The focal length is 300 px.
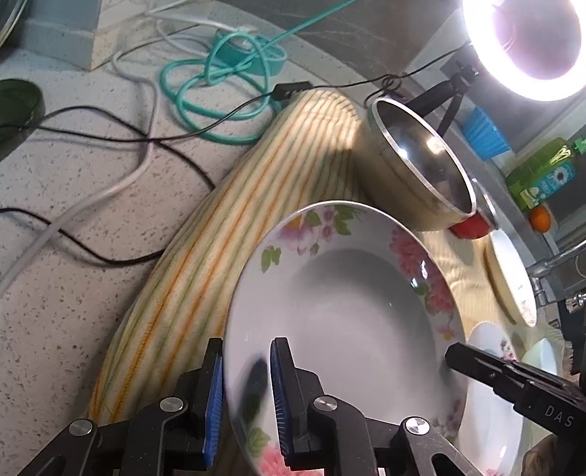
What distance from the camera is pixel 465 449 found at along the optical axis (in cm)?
20.2

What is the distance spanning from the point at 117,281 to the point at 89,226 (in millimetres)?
47

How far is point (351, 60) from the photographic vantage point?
1.523 feet

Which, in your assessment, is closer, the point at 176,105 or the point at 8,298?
the point at 8,298

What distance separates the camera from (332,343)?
161mm

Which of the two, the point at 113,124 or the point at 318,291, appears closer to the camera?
the point at 318,291

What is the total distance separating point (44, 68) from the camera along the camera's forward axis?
8.63 inches

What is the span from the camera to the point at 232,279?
0.179 m

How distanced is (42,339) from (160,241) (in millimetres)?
107

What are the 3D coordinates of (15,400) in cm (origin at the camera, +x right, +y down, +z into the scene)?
(-15.7, 9.1, 9.7)

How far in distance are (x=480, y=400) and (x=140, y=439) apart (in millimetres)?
335

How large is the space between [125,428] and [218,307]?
0.105 m

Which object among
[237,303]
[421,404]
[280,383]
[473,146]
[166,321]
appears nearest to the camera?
[280,383]

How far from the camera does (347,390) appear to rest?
0.154m

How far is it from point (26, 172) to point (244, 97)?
0.853 feet

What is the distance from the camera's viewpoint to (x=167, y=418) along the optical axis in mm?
64

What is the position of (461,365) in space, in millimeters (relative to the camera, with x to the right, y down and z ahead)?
(118, 82, 168)

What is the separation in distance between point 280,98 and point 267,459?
36.8cm

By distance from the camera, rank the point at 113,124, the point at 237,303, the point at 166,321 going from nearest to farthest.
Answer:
the point at 237,303
the point at 166,321
the point at 113,124

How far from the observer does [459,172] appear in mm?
305

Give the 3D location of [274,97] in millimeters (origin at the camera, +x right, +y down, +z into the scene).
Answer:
(-18, -178, 351)

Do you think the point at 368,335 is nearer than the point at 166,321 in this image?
No

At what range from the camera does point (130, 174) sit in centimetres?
21.2
